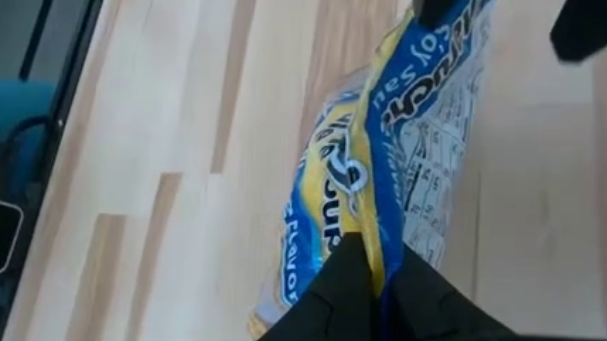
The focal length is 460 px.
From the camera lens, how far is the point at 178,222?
0.254 meters

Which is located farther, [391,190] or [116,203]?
[116,203]

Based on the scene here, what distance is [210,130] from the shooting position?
0.266 meters

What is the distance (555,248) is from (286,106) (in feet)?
0.480

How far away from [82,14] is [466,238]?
328mm

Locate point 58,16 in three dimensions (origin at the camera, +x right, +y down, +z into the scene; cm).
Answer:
(-103.5, -65.2, 195.7)

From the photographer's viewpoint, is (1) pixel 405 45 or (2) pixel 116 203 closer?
(1) pixel 405 45

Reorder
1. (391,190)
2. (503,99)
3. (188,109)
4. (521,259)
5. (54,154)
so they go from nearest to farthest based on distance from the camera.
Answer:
1. (391,190)
2. (521,259)
3. (503,99)
4. (188,109)
5. (54,154)

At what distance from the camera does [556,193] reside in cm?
17.9

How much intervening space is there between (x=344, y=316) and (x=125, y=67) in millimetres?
297

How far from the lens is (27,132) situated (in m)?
0.313

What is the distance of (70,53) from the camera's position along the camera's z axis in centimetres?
34.9

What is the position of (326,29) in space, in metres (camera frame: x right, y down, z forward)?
(0.013, -0.078, 0.253)

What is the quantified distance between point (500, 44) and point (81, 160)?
0.863 ft

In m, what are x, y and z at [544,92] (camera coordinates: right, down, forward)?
(0.105, -0.034, 0.193)

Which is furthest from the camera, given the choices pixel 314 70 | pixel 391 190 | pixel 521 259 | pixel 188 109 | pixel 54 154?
pixel 54 154

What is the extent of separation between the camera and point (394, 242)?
90 millimetres

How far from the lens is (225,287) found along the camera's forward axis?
229 millimetres

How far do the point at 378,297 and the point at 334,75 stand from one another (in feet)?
0.577

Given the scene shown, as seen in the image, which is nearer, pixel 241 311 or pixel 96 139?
pixel 241 311

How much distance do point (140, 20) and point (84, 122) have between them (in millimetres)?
82

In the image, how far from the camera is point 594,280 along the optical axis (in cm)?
16.4

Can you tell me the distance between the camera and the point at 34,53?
1938 mm
